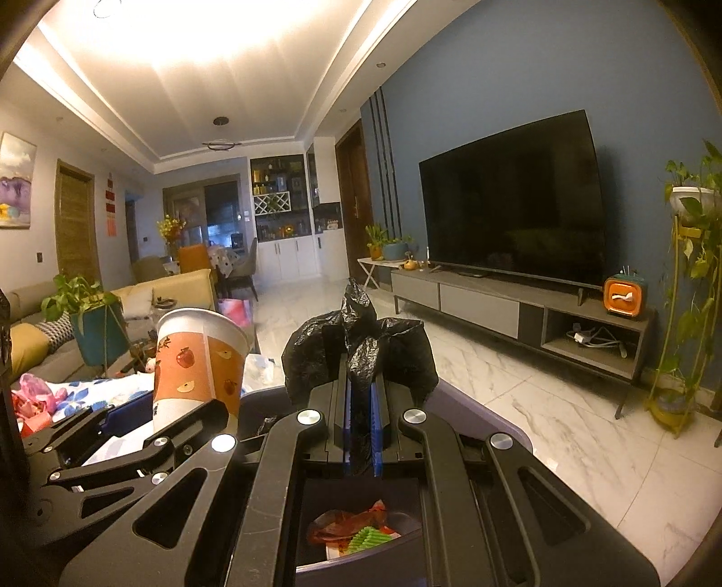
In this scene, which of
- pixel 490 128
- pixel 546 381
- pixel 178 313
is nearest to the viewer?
pixel 178 313

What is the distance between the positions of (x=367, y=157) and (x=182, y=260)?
97.57 inches

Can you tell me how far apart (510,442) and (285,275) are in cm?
484.0

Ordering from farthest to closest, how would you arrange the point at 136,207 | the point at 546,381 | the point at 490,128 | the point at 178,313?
the point at 136,207
the point at 490,128
the point at 546,381
the point at 178,313

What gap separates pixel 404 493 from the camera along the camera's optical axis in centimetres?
31.0

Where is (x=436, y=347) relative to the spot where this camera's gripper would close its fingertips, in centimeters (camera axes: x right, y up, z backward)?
(46.2, -27.3, -149.9)

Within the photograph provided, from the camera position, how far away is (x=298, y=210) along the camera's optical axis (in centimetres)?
464.7

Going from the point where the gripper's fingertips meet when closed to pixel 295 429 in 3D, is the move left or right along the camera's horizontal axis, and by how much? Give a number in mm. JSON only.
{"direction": "left", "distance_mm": 19}

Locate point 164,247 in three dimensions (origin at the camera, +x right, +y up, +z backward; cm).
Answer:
(-339.4, 84.0, -391.5)

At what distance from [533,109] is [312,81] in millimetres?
2508

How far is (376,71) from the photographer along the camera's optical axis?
2129mm

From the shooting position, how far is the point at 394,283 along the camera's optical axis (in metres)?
2.30

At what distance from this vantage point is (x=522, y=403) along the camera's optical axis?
3.138 ft

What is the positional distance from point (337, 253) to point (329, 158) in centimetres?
158.5

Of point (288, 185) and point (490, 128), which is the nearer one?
point (490, 128)

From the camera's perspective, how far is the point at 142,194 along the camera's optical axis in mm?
3496

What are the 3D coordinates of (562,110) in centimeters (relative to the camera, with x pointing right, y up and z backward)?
(102.7, 94.3, -89.5)

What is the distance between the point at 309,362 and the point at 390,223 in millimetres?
2995

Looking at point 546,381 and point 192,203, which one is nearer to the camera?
point 546,381

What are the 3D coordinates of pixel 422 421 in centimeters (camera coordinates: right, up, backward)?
(1.8, -3.6, -7.3)

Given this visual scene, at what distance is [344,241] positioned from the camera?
14.671ft

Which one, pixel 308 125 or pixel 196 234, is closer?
pixel 308 125

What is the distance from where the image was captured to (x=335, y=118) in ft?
10.74

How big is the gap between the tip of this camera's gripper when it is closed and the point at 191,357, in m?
0.09

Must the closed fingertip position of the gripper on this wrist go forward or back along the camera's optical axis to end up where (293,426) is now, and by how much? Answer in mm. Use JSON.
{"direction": "back", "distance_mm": 59}

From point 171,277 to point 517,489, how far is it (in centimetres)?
245.4

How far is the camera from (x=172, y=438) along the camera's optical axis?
0.09m
